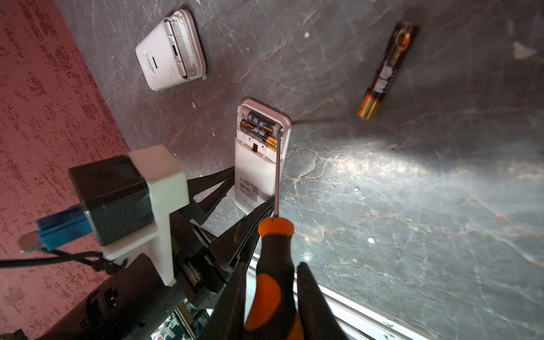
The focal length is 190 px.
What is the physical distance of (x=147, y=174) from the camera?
96 millimetres

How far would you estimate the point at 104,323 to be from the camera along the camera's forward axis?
13.7 centimetres

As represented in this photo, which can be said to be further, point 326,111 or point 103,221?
point 326,111

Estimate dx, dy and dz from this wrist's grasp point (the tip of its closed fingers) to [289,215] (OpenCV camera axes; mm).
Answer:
(23, 0, 111)

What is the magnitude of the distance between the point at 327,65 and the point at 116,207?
13.5 centimetres

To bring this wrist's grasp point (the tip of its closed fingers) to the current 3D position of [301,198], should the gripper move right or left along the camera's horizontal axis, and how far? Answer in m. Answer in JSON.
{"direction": "right", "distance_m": 0.032}

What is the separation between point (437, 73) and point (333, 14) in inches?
2.39

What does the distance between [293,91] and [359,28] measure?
0.05 meters

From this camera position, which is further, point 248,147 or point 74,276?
point 74,276

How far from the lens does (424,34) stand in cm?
8.8

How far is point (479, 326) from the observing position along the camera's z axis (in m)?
0.12

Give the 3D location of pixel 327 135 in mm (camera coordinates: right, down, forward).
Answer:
(43, -20, 140)

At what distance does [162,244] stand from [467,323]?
20.9cm

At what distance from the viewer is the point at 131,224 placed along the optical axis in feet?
0.32

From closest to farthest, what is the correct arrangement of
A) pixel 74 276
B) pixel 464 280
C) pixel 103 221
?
1. pixel 103 221
2. pixel 464 280
3. pixel 74 276

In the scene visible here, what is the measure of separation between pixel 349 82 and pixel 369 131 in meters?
0.03

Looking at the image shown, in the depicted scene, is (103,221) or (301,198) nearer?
(103,221)

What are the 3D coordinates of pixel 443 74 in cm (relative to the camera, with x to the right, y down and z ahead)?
(8.1, -3.9, 8.9)

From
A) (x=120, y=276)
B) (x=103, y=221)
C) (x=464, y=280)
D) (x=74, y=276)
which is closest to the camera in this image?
(x=103, y=221)

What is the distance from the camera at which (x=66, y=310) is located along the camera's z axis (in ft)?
1.74

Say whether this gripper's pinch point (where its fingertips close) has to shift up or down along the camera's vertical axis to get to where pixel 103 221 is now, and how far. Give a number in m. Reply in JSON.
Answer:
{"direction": "up", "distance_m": 0.026}

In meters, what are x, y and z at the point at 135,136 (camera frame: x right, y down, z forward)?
(-0.333, -0.068, 0.476)

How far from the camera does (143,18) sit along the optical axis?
0.778 feet

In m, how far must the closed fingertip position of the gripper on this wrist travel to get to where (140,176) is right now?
0.08

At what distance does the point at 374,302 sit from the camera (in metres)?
0.17

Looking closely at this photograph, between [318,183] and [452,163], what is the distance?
0.09 m

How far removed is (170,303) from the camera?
0.15 m
